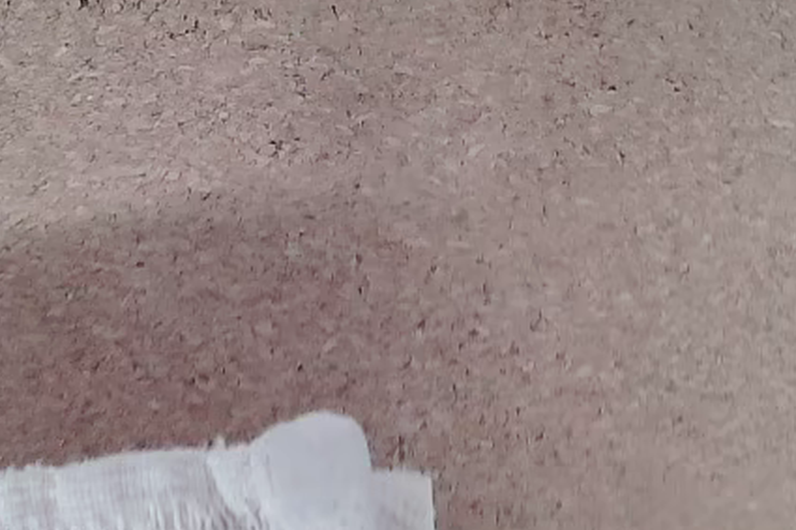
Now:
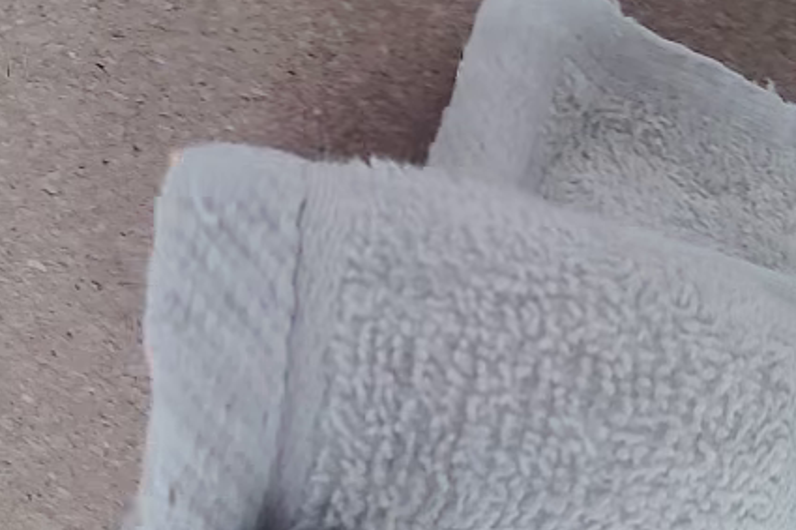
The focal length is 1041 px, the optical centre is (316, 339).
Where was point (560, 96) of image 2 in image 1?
out of view
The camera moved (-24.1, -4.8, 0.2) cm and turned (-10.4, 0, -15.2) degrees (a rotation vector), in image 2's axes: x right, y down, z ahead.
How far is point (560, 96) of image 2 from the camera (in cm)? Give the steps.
In image 1: out of view, so can't triangulate
Depth by eye ≈ 12.8 cm
